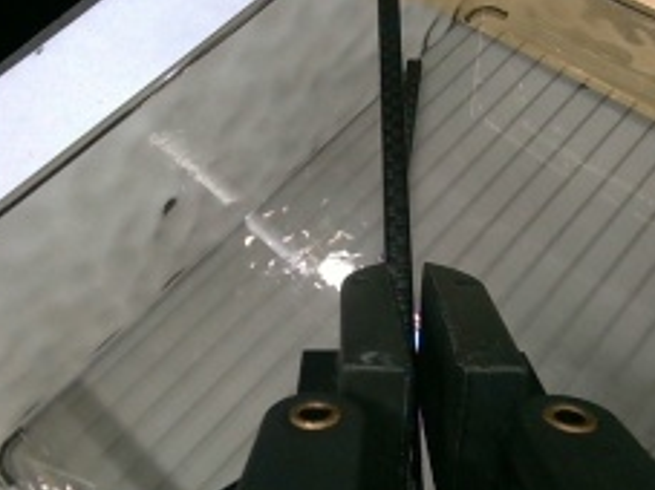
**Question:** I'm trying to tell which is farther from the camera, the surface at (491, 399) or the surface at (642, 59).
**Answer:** surface at (642, 59)

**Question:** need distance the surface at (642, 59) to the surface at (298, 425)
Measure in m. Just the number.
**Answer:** 0.220

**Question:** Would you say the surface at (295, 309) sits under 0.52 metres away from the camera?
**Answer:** yep

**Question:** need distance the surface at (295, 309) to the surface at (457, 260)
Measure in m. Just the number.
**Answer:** 0.057

